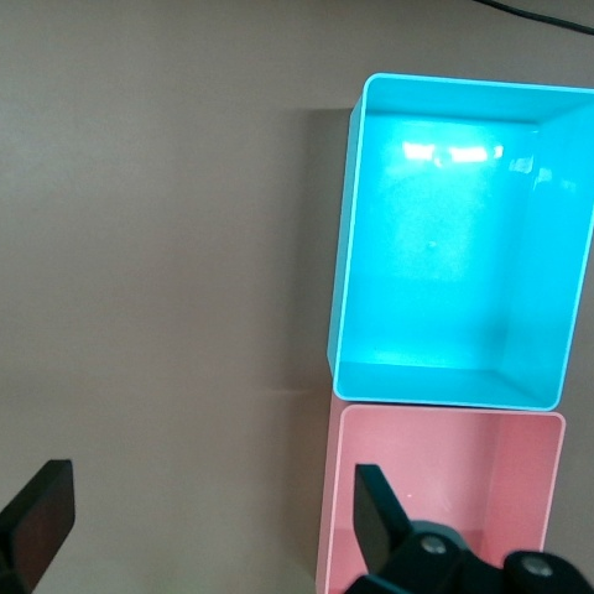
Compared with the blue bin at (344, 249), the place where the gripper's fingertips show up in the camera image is lower.
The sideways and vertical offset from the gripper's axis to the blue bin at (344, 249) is 11 centimetres right and 7 centimetres up.
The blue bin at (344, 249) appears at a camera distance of 50 centimetres.
